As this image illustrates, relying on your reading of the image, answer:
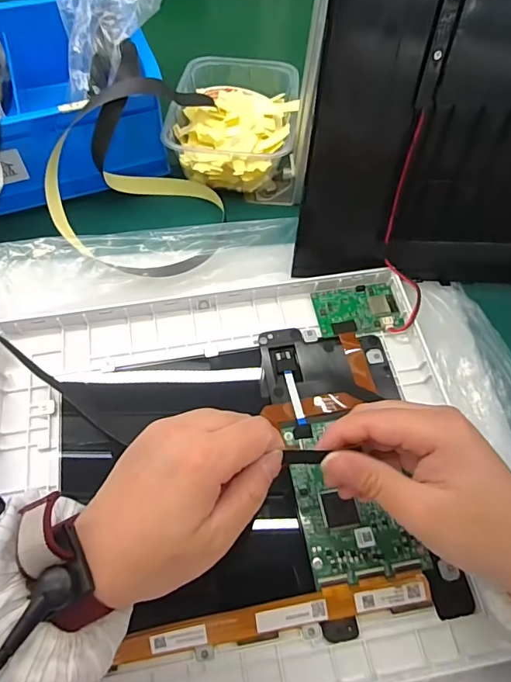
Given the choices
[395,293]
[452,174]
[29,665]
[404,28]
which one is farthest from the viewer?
[395,293]

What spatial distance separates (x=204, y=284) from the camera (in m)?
0.37

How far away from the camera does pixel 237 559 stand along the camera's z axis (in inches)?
22.55

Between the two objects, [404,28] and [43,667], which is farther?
[404,28]

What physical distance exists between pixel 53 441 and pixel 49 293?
0.11 meters

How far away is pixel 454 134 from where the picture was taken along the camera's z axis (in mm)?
301

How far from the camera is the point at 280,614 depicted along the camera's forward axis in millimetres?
264

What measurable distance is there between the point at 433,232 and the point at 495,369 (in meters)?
0.11

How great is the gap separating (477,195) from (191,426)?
259 millimetres

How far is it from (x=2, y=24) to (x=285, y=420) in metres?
0.47

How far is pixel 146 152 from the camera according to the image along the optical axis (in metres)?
0.41

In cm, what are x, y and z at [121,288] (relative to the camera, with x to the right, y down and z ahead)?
(-10.5, -4.2, 35.7)

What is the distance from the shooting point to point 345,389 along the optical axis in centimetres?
32.9

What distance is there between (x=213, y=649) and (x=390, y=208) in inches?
11.86

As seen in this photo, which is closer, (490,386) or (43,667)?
(43,667)

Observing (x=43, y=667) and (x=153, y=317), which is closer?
(x=43, y=667)

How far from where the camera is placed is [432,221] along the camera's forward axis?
0.34 m

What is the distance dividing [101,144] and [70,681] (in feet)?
1.13

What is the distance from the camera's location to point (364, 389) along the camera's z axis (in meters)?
0.33

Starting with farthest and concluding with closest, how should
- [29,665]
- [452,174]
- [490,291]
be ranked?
[490,291] → [452,174] → [29,665]

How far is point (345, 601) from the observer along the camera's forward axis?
0.27m

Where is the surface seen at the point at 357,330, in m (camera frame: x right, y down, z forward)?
(0.076, -0.008, 0.354)

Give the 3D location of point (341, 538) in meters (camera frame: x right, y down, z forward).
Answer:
(0.051, 0.117, 0.283)
